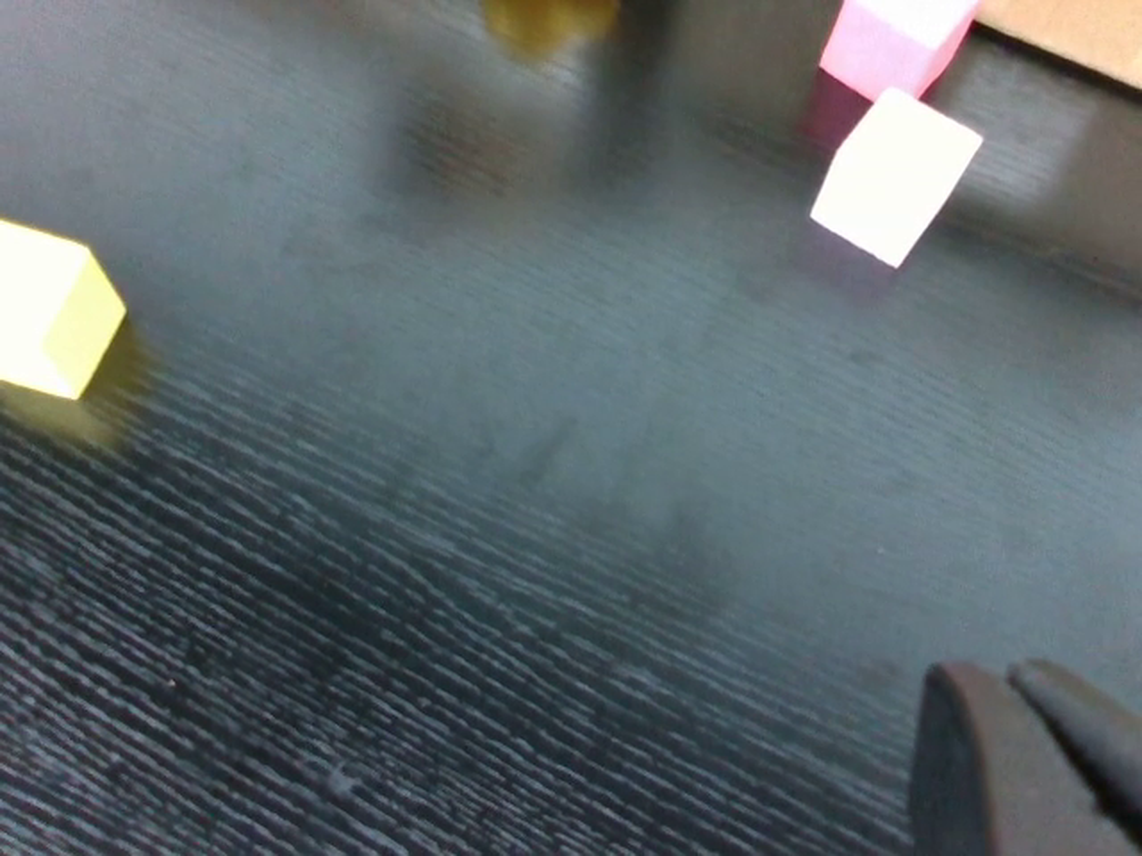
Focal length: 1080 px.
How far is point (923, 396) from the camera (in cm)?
36.5
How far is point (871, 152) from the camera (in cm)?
36.7
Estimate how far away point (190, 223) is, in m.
0.37
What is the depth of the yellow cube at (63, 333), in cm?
32.8
